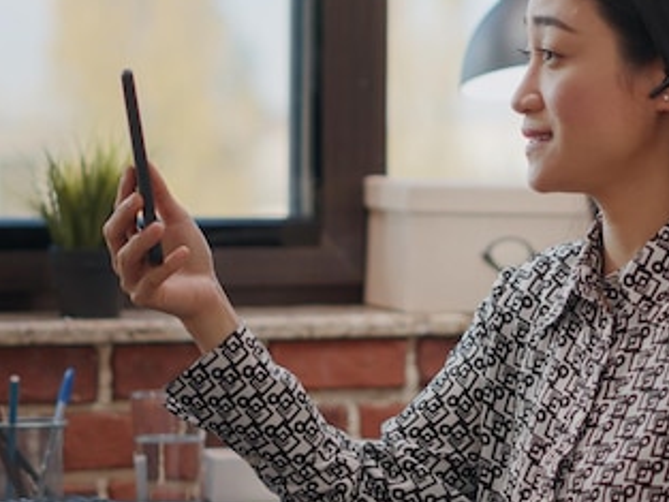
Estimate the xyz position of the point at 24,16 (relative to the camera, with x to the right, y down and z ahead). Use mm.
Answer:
(-380, -289, 2315)

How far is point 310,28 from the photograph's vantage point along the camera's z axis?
96.3 inches

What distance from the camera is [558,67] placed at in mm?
1594

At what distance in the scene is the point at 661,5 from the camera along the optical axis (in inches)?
60.7

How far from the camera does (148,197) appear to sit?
1.60 m

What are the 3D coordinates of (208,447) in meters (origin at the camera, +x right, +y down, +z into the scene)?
(-0.15, 0.23, 2.18)

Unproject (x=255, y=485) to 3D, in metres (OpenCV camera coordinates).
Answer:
(-0.08, 0.25, 1.99)

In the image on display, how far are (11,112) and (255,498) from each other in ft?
2.04

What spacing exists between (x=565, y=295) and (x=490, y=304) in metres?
0.11

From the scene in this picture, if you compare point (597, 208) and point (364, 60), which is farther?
point (364, 60)

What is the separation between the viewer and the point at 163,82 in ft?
7.79

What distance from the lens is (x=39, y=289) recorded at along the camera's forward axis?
2.30 meters

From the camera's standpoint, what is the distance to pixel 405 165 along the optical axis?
98.6 inches

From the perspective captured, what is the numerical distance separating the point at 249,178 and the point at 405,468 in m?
0.82

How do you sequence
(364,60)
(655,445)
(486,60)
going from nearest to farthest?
(655,445), (486,60), (364,60)

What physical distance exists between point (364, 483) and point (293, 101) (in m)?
0.89

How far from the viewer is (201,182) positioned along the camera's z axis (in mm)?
2405

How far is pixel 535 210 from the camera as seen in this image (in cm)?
242

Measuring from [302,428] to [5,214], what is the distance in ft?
2.63

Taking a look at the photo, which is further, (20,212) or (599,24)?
(20,212)

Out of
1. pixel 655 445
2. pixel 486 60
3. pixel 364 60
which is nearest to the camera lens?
pixel 655 445

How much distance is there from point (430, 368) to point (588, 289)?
28.2 inches

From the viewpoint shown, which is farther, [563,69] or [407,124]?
[407,124]
